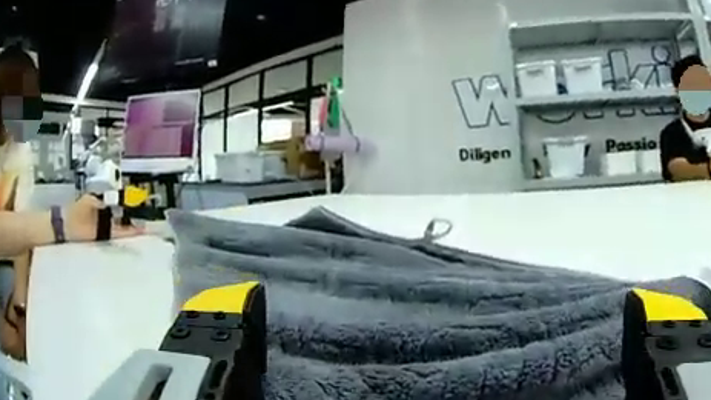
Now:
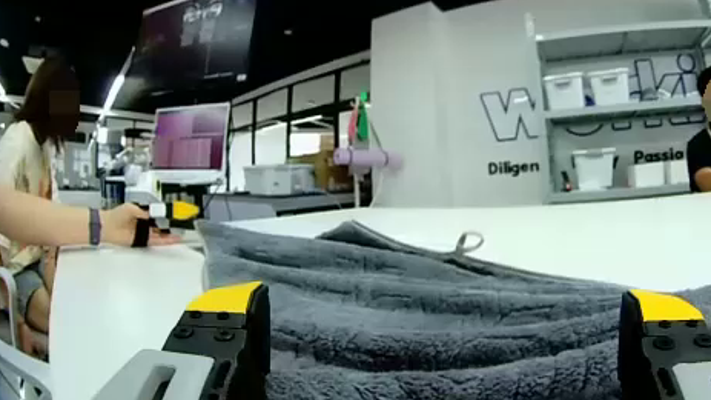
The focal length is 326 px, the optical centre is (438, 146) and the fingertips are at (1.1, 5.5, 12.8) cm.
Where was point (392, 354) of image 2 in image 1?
[358, 344]
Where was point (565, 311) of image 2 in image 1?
[535, 300]
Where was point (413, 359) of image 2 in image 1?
[379, 349]
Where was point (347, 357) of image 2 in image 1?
[313, 348]
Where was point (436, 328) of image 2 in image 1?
[403, 317]
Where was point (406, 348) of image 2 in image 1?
[371, 338]
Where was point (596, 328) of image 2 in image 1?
[566, 318]
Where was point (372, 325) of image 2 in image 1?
[338, 314]
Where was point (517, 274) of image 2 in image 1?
[487, 261]
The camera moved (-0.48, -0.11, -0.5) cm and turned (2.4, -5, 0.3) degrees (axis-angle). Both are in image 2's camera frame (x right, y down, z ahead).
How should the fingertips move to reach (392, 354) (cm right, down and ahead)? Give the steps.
Match in image 1: (358, 344)
Lens distortion: too large to triangulate
Depth ~ 16.2 cm
Right of the camera ~ -2.7 cm
Down from the camera ~ 12.2 cm
From the fingertips = (right, down, depth) - fingertips = (-2.7, 12.2, 16.2) - (1.1, 5.5, 12.8) = (-3.8, 6.7, 3.4) cm
Between the fingers? no
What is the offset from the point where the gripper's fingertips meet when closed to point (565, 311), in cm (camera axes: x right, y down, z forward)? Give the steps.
Match in image 1: (535, 300)
Lens distortion: too large to triangulate
Depth ~ 20.6 cm
Right of the camera ~ 9.4 cm
Down from the camera ~ 12.2 cm
From the fingertips = (right, down, depth) - fingertips = (9.4, 12.2, 20.6) - (1.1, 5.5, 12.8) = (8.3, 6.7, 7.8) cm
Between the fingers? no
